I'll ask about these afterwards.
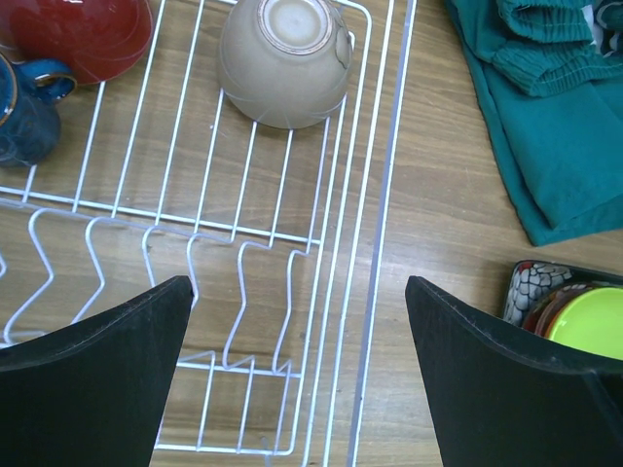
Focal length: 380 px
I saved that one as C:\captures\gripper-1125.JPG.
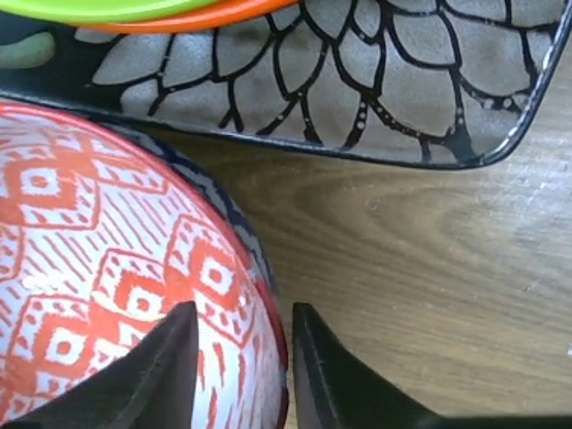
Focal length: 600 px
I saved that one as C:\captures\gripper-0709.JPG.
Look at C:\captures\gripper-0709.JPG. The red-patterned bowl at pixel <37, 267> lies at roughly 18 cm from the camera.
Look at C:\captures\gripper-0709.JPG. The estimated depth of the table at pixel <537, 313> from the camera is 17 cm.
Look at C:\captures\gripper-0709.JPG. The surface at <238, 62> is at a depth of 14 cm.
